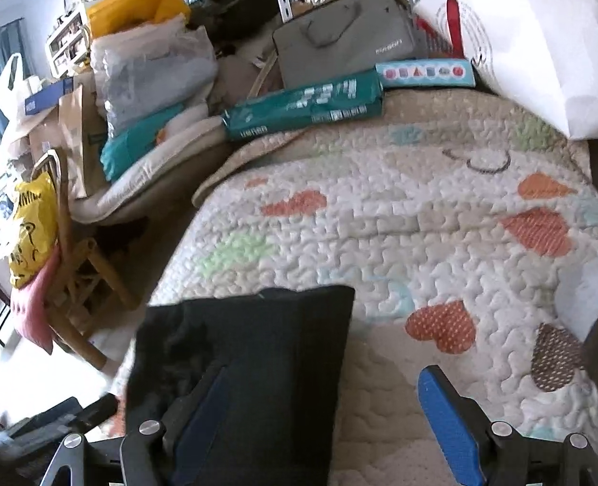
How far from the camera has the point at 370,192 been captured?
0.389 meters

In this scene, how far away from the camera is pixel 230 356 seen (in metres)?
0.186

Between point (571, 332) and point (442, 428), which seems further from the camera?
point (571, 332)

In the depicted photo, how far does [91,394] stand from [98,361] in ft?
0.369

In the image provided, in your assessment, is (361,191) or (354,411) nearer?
(354,411)

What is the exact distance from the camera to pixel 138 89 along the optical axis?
24.27 inches

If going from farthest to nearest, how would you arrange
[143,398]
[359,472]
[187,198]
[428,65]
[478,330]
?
[187,198] → [428,65] → [478,330] → [143,398] → [359,472]

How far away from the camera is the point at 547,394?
0.142m

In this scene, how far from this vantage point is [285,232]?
36.7 centimetres

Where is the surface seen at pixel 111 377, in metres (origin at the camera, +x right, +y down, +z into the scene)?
(-0.584, 0.376, 0.698)

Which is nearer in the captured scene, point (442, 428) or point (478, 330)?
point (442, 428)

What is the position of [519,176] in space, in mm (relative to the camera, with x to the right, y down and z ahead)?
(310, -110, 331)

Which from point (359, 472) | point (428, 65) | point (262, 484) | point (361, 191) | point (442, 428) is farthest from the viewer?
point (428, 65)

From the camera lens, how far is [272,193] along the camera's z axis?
1.472 feet

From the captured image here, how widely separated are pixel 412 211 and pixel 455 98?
1.103 feet

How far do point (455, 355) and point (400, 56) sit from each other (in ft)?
1.984

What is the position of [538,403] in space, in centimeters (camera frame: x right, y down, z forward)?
(17.9, 11.4, 14.1)

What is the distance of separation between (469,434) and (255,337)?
6.13 inches

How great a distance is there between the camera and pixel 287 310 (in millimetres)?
208

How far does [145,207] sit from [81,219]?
0.288m

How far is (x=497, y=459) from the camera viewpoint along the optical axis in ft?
0.152

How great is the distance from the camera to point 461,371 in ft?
0.618

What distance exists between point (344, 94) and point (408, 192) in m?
0.261
